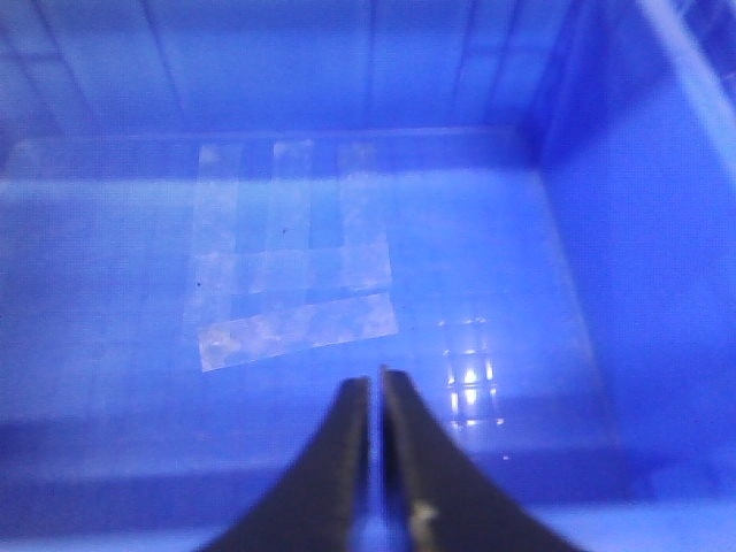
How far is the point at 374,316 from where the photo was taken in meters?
0.380

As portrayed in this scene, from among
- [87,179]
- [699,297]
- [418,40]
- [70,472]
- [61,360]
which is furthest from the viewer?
[87,179]

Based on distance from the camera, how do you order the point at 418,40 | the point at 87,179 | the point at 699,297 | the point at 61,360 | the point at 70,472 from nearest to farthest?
the point at 699,297, the point at 70,472, the point at 61,360, the point at 418,40, the point at 87,179

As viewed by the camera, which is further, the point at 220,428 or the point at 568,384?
the point at 568,384

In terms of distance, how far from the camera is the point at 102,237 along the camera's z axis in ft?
1.281

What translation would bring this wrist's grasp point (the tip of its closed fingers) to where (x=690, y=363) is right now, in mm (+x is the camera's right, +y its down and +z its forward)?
(148, 15, 148)

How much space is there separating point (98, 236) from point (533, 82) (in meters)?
0.325

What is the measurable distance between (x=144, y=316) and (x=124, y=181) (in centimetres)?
11.1

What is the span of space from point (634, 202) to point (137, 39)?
1.027ft

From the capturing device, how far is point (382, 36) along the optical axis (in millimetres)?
370

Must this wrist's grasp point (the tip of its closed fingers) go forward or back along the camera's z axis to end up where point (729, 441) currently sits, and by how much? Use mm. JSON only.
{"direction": "forward", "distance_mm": 125}

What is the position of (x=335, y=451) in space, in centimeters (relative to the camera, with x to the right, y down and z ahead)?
(-0.4, 2.8, 8.4)

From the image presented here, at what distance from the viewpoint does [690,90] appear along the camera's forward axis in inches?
10.27

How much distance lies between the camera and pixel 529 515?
66mm

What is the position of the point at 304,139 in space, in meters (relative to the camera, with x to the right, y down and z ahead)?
(-0.047, -0.096, 0.440)

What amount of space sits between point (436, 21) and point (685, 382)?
25.4 cm

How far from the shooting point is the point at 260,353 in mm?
363

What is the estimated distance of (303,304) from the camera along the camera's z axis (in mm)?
381

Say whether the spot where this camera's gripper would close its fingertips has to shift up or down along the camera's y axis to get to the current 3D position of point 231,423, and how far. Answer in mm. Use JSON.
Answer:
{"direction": "down", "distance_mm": 64}

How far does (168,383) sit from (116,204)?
0.140m

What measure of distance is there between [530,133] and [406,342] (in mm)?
194

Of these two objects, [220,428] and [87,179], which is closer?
[220,428]

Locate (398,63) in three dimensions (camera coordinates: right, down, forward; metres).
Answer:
(0.023, -0.137, 0.389)

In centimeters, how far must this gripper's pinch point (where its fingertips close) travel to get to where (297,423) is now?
24.0

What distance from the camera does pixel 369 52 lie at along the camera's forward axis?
38.0cm

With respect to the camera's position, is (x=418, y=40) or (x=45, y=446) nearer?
(x=45, y=446)

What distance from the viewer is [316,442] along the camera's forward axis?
8.7 cm
